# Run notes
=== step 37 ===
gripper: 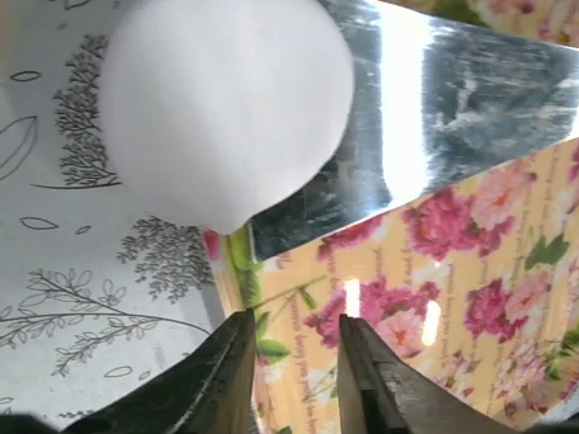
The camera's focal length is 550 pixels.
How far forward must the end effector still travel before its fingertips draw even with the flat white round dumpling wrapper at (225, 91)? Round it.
About 2 cm.
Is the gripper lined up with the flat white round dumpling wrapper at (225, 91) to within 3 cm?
no
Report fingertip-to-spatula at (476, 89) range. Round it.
The gap is 8 cm.
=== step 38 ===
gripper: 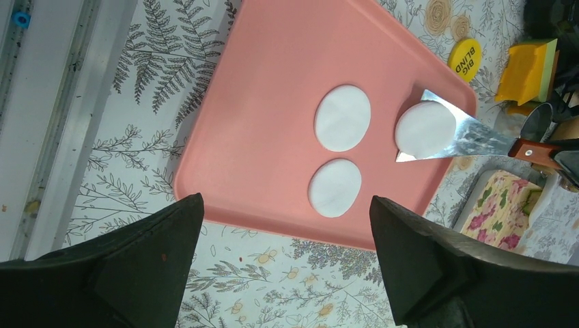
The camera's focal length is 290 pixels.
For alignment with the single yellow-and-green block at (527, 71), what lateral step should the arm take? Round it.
Should be 29 cm right.
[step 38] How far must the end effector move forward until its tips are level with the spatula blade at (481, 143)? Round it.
About 15 cm, forward only.
